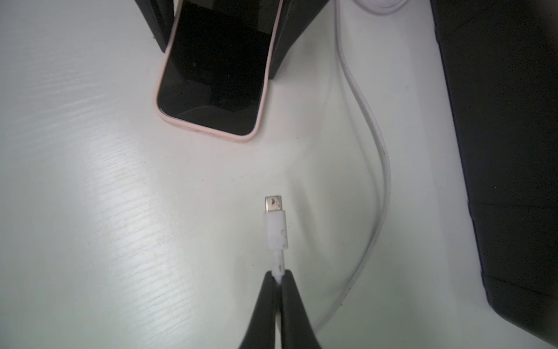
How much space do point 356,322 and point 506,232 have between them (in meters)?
0.162

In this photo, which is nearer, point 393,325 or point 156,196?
point 156,196

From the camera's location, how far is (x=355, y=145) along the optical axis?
18.8 centimetres

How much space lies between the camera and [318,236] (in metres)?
0.172

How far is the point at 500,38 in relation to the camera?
16.8cm

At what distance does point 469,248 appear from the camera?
0.700ft

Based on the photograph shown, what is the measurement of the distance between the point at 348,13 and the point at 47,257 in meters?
0.306

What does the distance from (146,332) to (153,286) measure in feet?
0.092

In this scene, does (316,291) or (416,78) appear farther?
(416,78)

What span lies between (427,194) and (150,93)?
0.272m

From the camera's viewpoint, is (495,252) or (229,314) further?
(495,252)

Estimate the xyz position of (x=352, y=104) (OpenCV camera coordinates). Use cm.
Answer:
(7.4, -6.1, 19.0)

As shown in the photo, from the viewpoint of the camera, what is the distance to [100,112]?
137 millimetres

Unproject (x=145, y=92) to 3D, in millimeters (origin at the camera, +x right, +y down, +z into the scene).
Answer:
(-97, -55, 145)

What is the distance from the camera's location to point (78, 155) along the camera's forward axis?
0.434 ft

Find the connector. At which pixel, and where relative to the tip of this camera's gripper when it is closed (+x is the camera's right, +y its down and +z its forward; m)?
(273, 208), offset (-0.002, -0.035, -0.005)

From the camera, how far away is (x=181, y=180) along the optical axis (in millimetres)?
147

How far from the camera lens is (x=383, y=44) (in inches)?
8.13
